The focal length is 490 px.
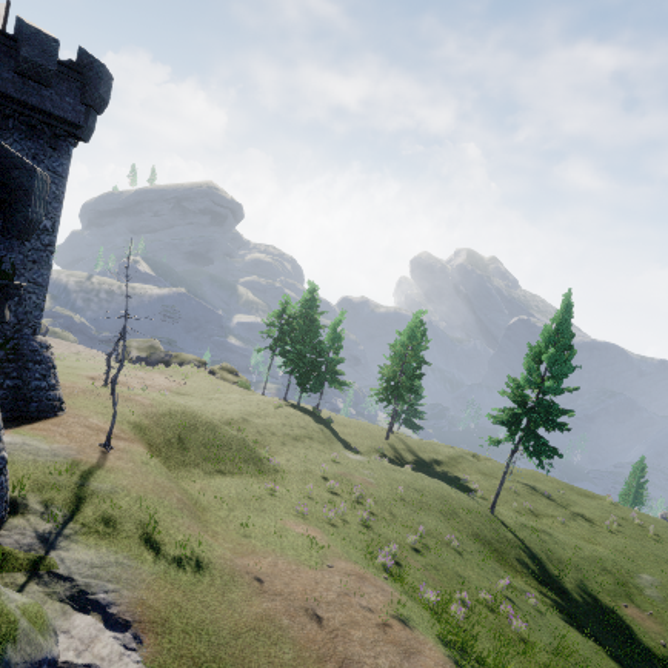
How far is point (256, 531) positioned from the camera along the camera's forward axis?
18.5m

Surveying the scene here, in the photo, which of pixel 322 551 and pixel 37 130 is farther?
pixel 37 130

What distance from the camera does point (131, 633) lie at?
10.9 m

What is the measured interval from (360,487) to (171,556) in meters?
17.1

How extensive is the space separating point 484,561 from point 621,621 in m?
8.35

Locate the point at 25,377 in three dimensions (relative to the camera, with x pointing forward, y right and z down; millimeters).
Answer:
(20147, -13715, 1962)

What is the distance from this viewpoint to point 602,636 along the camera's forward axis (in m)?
25.1

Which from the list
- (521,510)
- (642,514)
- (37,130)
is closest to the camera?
(37,130)

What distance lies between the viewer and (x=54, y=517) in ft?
43.2

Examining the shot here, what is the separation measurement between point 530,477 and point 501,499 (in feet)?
38.4

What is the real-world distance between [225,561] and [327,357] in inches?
1313

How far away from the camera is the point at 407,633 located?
1414cm

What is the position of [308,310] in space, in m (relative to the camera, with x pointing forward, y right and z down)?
(54.30, -3.16, -2.53)

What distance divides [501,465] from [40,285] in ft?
158

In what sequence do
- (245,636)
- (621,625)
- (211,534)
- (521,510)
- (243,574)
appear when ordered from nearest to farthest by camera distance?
(245,636), (243,574), (211,534), (621,625), (521,510)

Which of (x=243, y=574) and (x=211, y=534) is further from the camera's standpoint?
(x=211, y=534)

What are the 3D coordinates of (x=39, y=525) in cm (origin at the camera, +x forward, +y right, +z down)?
(1294, -844, 549)

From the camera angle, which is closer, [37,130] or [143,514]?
[143,514]

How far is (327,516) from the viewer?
73.8 feet

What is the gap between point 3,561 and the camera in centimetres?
1115

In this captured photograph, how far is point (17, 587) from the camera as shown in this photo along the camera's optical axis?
35.3 feet

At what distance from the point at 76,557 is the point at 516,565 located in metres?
24.9

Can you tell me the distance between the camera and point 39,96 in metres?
18.8
